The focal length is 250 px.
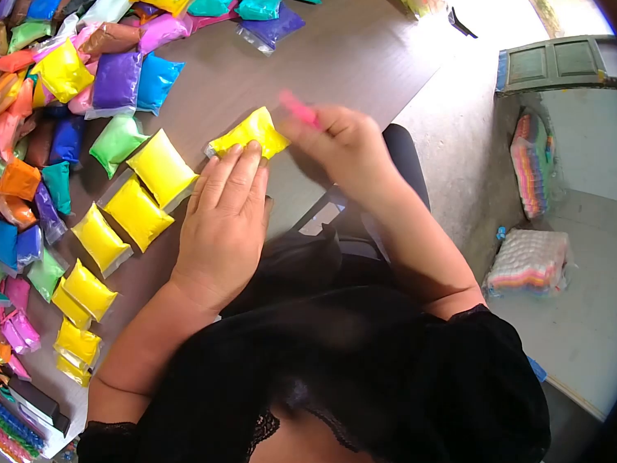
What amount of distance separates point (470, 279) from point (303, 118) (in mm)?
285

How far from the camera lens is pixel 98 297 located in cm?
21.1

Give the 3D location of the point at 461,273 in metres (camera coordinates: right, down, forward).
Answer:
(0.195, 0.054, 0.274)

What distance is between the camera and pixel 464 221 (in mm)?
1292

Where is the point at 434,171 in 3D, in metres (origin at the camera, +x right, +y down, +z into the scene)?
(0.638, -0.287, 1.120)

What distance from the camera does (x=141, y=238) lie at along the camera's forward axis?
22.2 cm

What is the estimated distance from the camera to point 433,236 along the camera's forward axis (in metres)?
0.257

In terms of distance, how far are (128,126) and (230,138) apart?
107mm

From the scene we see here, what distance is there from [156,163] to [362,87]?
253mm

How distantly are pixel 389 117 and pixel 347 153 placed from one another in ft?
0.436

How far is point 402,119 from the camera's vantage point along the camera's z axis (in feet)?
3.203

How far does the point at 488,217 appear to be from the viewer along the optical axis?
141.5cm

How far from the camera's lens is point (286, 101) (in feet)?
0.686

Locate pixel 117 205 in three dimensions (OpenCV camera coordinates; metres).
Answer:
(-0.198, -0.026, 0.206)

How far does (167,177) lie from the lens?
21.9 cm

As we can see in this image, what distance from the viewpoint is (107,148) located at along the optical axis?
0.176m

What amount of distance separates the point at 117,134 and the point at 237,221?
0.152 m
